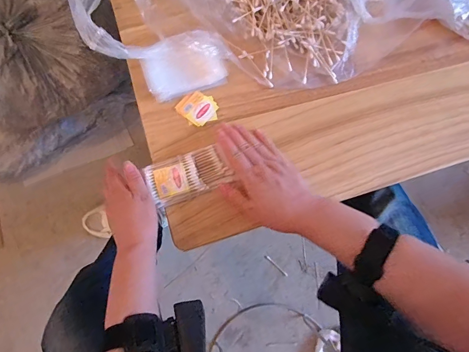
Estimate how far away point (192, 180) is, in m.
0.448
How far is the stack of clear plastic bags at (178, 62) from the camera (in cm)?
47.2
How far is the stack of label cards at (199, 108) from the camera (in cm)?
48.7
